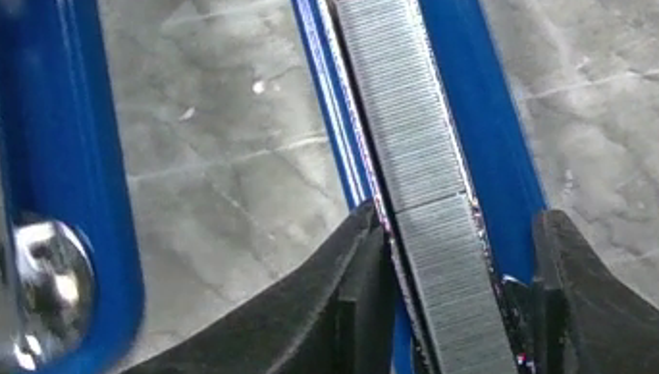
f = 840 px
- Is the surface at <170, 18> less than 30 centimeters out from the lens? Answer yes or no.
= yes
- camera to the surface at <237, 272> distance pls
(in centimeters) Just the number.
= 17
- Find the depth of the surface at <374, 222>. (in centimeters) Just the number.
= 14
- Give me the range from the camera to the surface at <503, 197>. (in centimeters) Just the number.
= 15
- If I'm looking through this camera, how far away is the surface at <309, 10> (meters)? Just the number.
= 0.16
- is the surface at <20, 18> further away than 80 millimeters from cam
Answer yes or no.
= yes
